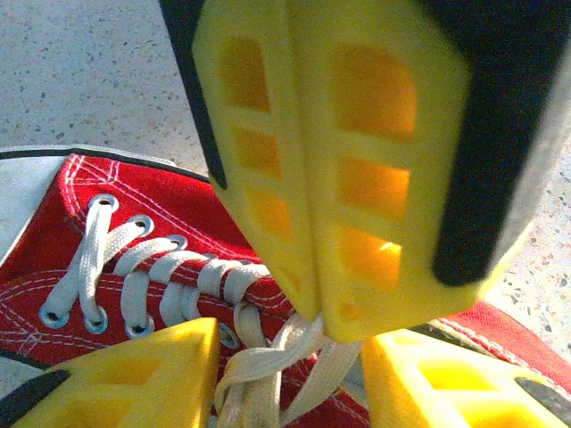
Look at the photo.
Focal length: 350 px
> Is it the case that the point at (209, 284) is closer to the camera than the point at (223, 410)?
no
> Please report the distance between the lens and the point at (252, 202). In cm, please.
about 6.3 centimetres
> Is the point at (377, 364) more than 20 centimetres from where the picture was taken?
no
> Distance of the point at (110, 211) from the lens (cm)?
about 12.3 centimetres
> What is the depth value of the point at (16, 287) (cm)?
about 11.4 centimetres
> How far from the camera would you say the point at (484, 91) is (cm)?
about 2.9 centimetres
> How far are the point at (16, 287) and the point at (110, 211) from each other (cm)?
about 3.8 centimetres
